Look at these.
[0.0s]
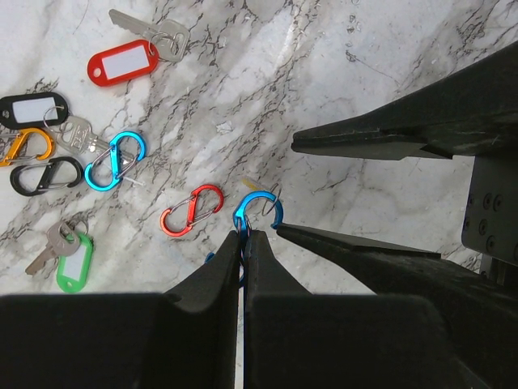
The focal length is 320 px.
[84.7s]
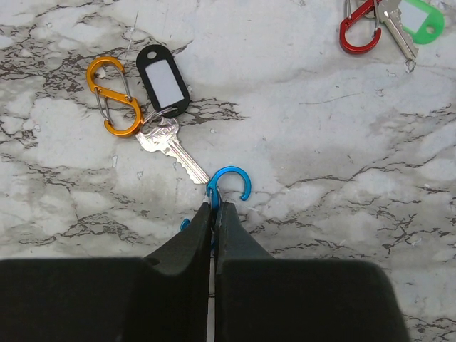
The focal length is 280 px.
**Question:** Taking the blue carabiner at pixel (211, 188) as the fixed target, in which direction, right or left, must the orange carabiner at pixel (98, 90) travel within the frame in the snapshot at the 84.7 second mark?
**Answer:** right

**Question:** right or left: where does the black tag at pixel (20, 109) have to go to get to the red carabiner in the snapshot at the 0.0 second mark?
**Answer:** right

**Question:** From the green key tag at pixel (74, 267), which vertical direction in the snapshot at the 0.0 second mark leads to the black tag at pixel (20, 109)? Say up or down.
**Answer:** up

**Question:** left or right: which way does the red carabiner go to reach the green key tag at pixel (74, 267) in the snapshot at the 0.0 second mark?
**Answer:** left

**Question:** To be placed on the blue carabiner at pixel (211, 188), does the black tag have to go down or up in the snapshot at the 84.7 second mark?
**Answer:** down

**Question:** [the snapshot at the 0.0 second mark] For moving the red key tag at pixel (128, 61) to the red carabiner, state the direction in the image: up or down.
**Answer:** down

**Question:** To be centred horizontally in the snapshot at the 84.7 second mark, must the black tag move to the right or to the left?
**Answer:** right

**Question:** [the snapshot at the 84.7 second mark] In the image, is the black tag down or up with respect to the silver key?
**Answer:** up

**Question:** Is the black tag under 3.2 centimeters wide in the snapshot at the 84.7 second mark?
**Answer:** yes

